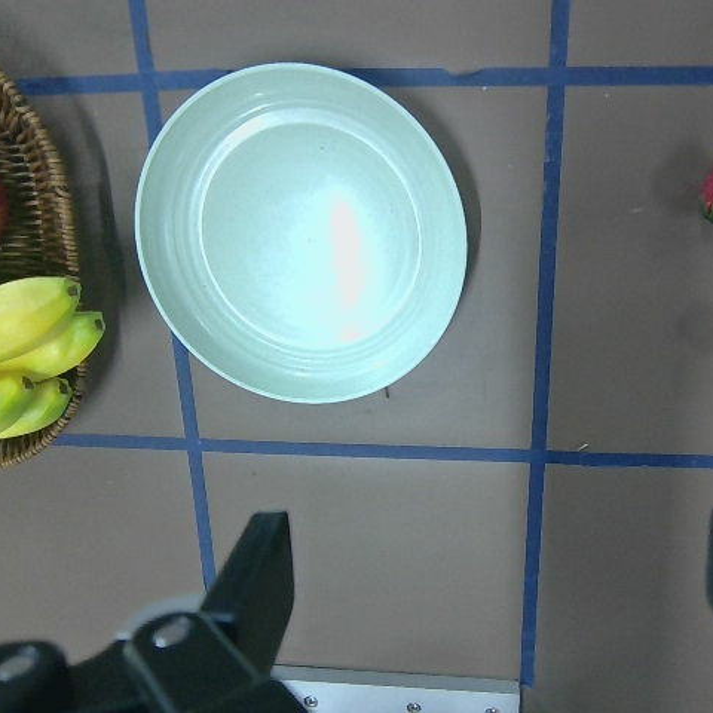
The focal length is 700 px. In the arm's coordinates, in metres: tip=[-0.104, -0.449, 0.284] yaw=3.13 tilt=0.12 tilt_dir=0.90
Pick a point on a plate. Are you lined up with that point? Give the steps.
Plate: at (303, 226)
Going straight down, the gripper lands at: (510, 282)
Gap right in the image: about -0.123 m
Gap up in the image: about 0.037 m
Image right, in the arm's axes = (cos(yaw), sin(yaw)) = (cos(3.13), sin(3.13)) = (-1.000, 0.012)
Image up, in the arm's axes = (-sin(yaw), cos(yaw)) = (-0.012, -1.000)
Move = gap right * image right + gap up * image up = -0.123 * (-1.000, 0.012) + 0.037 * (-0.012, -1.000) = (0.123, -0.038) m
Target = tip + move = (-0.104, -0.449) + (0.123, -0.038) = (0.019, -0.487) m
Distance to move = sqrt(0.123^2 + (-0.038)^2) = 0.129 m
Lined up (within 0.02 m)? 0.129 >= 0.02, so no
